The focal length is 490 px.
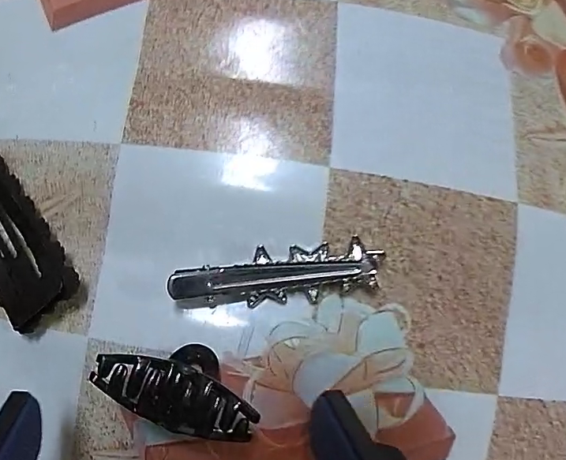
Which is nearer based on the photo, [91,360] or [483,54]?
[91,360]

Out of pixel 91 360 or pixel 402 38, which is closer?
pixel 91 360

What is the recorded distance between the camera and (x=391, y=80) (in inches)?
6.23

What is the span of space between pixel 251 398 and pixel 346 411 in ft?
0.140

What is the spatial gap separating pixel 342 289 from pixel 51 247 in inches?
3.55

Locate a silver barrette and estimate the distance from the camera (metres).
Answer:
[274, 278], 0.143 metres

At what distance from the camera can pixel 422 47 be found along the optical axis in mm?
161

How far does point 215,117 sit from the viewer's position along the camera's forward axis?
0.502ft

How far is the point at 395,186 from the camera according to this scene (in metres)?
0.152

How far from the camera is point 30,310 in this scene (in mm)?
131

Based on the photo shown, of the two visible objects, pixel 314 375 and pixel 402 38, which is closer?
pixel 314 375

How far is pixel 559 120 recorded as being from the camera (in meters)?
0.160

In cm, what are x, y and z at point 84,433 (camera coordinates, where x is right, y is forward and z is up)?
(-6.0, 13.3, -6.4)

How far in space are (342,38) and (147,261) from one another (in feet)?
0.331

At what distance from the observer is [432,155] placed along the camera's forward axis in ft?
0.508

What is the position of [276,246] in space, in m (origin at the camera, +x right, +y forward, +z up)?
(-0.002, 0.147, -0.005)

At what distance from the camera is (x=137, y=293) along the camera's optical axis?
0.143m

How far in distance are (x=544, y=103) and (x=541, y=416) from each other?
0.360 feet
